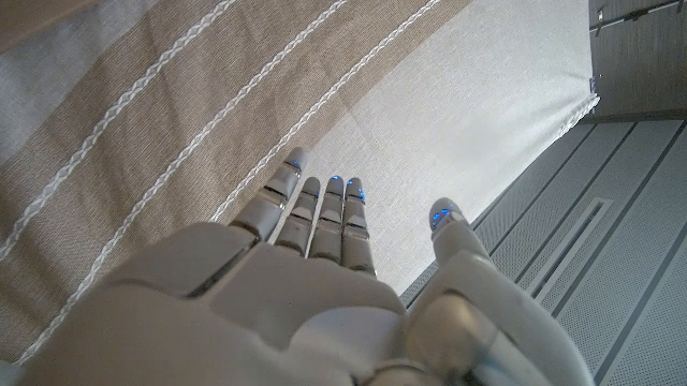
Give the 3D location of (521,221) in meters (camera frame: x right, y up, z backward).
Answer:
(0.989, -0.104, -1.367)

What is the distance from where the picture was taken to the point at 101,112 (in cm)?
37.7

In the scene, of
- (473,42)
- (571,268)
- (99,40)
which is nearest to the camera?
(99,40)

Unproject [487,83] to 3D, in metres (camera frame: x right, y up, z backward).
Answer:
(0.393, 0.307, -0.673)

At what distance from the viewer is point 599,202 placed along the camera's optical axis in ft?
4.164

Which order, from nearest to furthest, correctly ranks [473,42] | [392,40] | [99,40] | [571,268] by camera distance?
[99,40] → [392,40] → [473,42] → [571,268]

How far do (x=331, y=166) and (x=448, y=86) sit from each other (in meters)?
0.368

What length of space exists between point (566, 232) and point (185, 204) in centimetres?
163.7

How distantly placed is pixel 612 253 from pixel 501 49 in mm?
1070

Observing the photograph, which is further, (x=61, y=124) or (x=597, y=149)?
(x=597, y=149)

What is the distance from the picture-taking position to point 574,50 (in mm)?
788

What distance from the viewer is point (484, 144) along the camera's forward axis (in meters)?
0.720

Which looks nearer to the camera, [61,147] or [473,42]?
[61,147]

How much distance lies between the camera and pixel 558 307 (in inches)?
40.79

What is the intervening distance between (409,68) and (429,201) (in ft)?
1.068

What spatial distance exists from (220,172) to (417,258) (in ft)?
1.827

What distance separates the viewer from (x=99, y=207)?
412mm

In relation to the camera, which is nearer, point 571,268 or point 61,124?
point 61,124

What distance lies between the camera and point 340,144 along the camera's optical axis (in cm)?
54.5

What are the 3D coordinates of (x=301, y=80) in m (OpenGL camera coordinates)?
(-0.093, 0.224, -0.482)

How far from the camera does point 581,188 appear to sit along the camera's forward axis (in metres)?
1.367

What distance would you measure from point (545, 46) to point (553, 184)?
1025 mm

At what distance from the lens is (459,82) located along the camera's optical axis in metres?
0.635
